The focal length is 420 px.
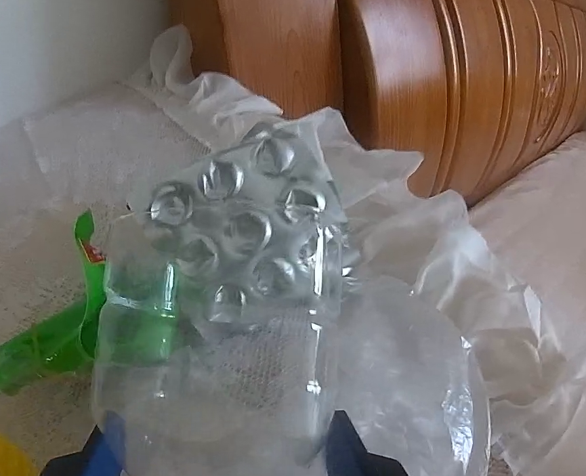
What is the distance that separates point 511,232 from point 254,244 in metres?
0.73

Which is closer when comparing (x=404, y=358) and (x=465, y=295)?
(x=404, y=358)

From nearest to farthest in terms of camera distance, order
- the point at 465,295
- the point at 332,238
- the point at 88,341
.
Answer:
the point at 88,341 → the point at 332,238 → the point at 465,295

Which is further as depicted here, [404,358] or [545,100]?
[545,100]

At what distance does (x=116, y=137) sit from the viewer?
11.72 inches

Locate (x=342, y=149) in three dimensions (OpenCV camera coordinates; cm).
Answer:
(3.3, -5.7, 26.7)

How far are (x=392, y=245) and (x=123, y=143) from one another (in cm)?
20.5

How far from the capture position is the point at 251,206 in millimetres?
154

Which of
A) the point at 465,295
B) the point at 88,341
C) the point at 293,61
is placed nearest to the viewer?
the point at 88,341

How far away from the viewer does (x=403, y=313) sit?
0.587 feet

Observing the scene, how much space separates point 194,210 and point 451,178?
548 mm

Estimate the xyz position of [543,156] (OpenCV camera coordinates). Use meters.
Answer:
(0.682, -0.249, 0.974)

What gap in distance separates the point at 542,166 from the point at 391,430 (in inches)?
40.99

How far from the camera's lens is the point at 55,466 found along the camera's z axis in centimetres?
7.3

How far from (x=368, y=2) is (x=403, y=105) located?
0.407ft

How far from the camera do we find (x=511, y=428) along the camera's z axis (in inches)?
6.03

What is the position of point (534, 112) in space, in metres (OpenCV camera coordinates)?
(0.501, -0.278, 0.734)

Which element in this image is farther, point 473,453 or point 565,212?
point 565,212

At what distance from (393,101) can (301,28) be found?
133 mm

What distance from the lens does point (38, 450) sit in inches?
5.12

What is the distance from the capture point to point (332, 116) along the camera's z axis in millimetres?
298

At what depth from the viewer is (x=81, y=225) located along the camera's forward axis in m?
0.16

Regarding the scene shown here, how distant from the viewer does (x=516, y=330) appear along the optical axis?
18.6cm
